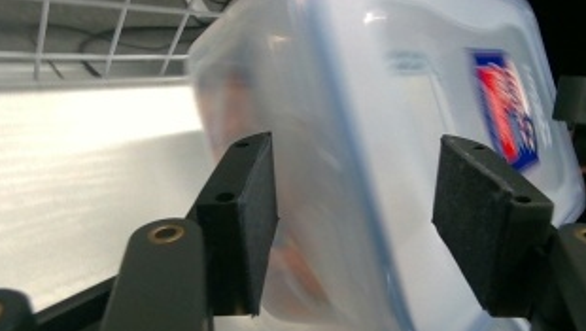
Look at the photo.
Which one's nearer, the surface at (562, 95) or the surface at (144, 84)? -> The surface at (562, 95)
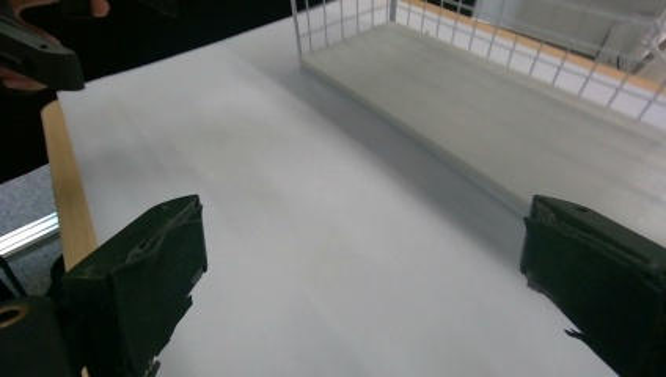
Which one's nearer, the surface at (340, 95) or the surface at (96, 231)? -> The surface at (96, 231)
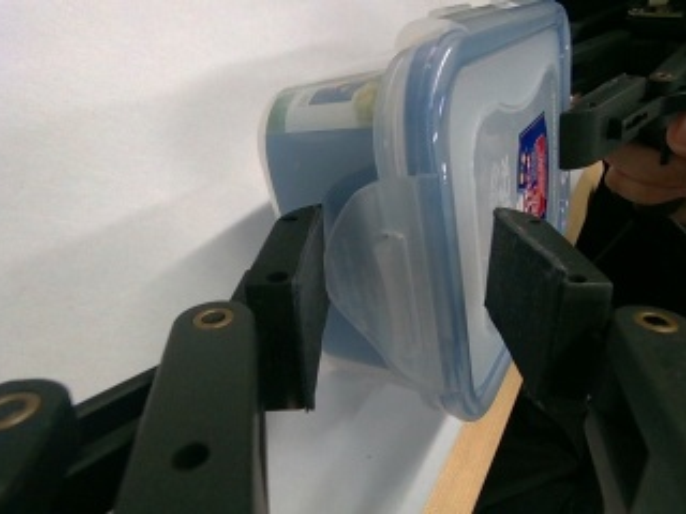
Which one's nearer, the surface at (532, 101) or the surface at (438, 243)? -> The surface at (438, 243)
